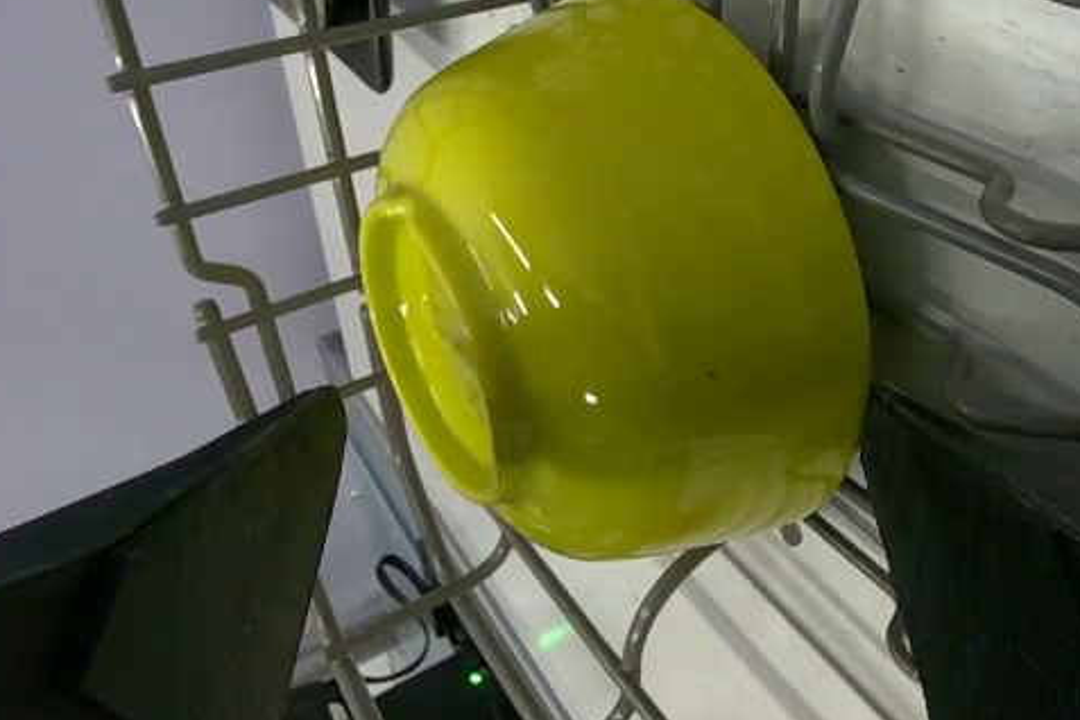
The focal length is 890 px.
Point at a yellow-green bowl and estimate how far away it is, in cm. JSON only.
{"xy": [614, 288], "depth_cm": 12.3}
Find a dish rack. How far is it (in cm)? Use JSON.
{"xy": [1006, 236], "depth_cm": 12.2}
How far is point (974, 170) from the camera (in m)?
0.124
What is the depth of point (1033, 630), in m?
0.087
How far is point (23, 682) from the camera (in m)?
0.066
